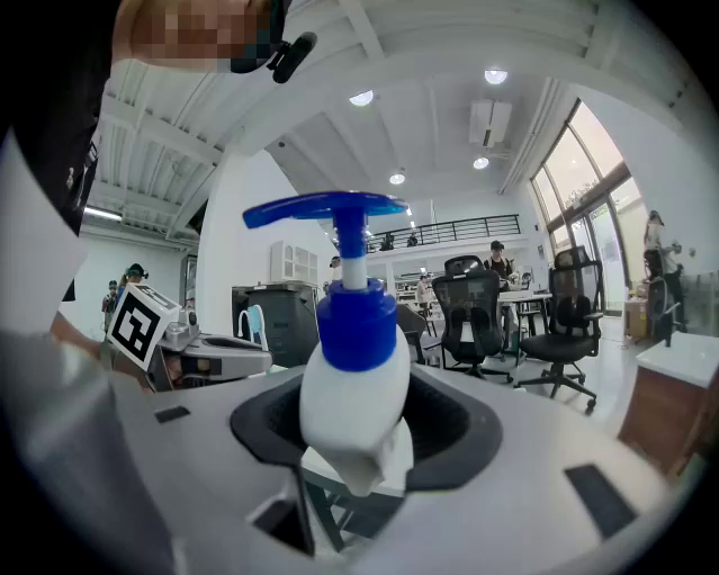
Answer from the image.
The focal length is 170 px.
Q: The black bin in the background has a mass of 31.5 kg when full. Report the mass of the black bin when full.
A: The black bin has a mass of 31.5 kg when full.
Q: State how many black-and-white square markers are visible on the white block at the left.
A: One marker
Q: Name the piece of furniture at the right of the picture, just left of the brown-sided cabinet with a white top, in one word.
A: Chair
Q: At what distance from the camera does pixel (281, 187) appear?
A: roughly 2.9 m
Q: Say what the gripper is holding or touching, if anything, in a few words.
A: A white bottle with a blue pump
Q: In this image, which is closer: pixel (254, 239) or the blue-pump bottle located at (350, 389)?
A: the blue-pump bottle located at (350, 389)
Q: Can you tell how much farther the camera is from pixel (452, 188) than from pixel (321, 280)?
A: roughly 1.3 m
